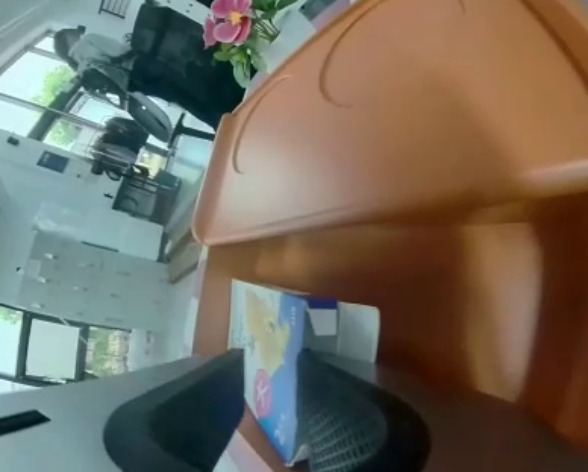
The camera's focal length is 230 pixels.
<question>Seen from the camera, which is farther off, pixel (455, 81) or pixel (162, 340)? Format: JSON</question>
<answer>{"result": "pixel (162, 340)"}</answer>
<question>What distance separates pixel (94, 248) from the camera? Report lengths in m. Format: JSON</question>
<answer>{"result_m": 2.17}</answer>
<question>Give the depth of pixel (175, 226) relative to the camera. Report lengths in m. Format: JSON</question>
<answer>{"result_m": 2.55}</answer>
